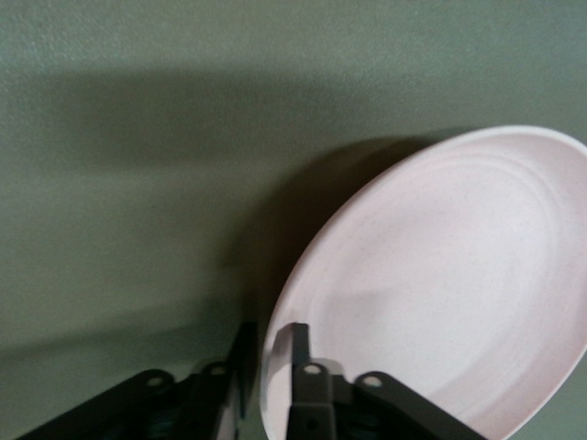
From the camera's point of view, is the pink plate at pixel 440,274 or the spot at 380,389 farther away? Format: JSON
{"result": "pink plate at pixel 440,274"}

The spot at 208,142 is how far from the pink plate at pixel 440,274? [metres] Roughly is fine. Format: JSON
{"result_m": 0.13}

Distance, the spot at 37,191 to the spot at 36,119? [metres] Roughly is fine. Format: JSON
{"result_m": 0.02}

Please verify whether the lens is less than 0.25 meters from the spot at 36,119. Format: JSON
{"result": true}

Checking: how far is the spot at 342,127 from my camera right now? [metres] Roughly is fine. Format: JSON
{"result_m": 0.14}

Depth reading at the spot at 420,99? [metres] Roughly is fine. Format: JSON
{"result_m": 0.15}

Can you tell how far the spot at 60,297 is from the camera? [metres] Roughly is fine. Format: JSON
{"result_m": 0.13}

